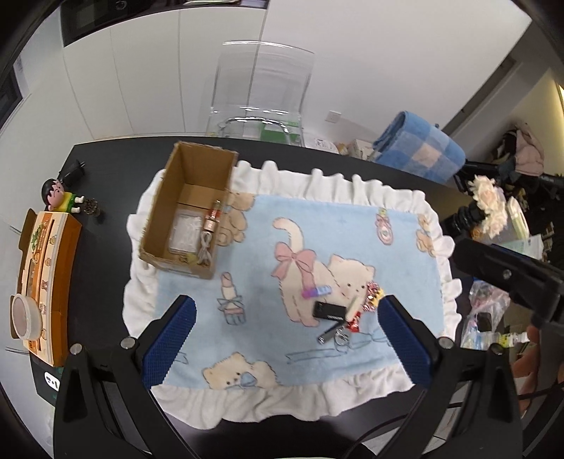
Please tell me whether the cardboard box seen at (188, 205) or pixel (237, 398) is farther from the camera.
That would be the cardboard box seen at (188, 205).
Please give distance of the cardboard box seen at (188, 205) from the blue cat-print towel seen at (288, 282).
Roughly 10.0in in a straight line.
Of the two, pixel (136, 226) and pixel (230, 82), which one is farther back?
Pixel (230, 82) sits farther back.
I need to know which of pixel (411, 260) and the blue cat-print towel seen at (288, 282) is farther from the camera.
Pixel (411, 260) is more distant.
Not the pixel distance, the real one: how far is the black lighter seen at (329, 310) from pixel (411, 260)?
It's about 11.2in.
